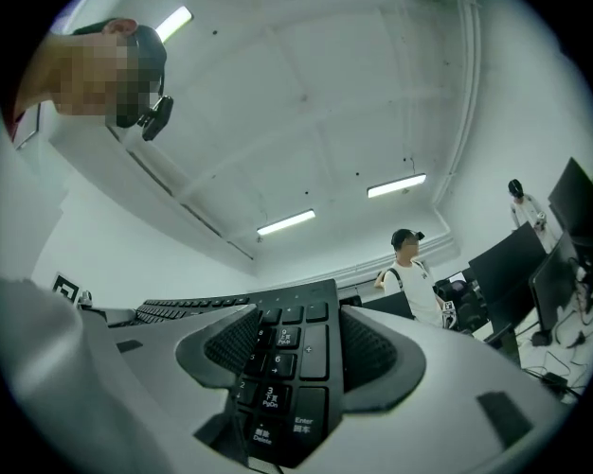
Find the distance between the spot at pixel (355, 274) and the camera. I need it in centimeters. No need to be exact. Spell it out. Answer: Three hundred ten centimetres.
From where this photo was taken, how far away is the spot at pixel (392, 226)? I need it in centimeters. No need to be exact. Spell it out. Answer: Three hundred fourteen centimetres.
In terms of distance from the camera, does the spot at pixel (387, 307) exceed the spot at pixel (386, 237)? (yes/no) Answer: No.
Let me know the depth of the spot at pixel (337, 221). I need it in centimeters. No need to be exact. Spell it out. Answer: Three hundred forty centimetres.
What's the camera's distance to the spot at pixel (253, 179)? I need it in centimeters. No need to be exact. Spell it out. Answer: Two hundred fifty-four centimetres.
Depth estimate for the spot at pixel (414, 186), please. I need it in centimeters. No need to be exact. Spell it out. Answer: Two hundred seventy-one centimetres.
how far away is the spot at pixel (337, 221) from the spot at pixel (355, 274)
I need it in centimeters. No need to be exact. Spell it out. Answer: One hundred thirty-three centimetres.
